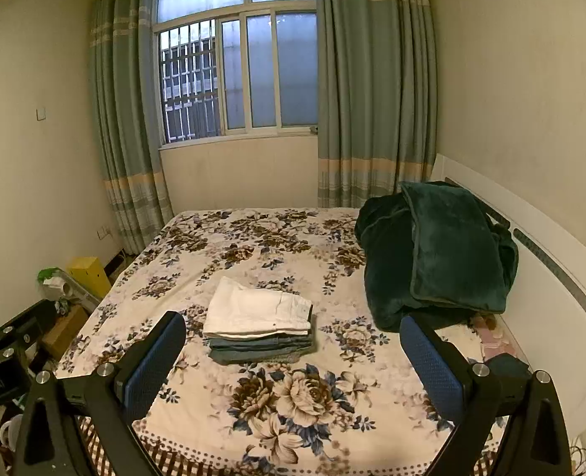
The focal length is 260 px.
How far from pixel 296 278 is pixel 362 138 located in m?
1.099

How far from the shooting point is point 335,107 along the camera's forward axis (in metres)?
1.561

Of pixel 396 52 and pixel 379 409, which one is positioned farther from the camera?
pixel 396 52

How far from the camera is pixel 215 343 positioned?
714 mm

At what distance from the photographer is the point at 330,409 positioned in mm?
608

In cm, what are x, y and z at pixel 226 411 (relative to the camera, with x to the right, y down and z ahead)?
(-19.0, 49.6, 60.3)

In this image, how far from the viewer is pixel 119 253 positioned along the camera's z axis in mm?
2109

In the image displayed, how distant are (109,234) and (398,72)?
271.4 centimetres

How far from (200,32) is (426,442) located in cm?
273.6

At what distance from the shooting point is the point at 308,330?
2.373 ft

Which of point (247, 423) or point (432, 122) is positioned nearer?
point (247, 423)

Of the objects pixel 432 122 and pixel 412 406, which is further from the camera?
pixel 432 122

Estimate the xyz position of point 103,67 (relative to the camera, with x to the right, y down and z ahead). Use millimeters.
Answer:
(-1520, -1370, 1301)

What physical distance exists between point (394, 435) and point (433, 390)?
0.654m

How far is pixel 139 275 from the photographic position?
1173mm

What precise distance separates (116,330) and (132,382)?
1.078 meters

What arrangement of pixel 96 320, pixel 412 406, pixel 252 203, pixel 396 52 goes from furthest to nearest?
pixel 252 203
pixel 396 52
pixel 96 320
pixel 412 406

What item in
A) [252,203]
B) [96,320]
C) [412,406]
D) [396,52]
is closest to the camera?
[412,406]

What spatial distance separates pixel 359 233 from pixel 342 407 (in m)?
0.842

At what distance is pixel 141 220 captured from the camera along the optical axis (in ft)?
6.514

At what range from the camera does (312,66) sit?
163.4 cm

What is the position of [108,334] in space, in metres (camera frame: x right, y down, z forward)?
(-0.772, 0.400, 0.819)

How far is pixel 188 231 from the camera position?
5.157 ft
